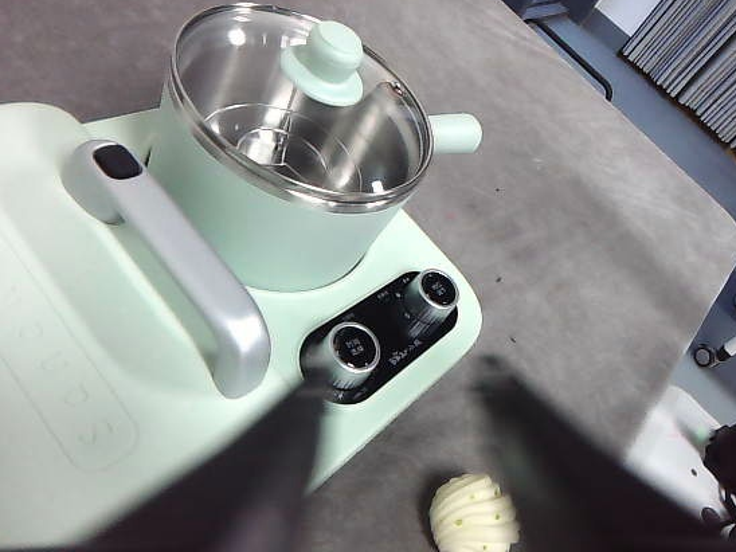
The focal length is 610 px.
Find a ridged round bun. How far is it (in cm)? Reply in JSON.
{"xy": [473, 519], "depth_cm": 36.2}
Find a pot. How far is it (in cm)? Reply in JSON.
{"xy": [312, 199], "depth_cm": 31.0}
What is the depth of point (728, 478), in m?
0.516
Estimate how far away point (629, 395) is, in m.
0.541
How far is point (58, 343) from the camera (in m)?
0.262
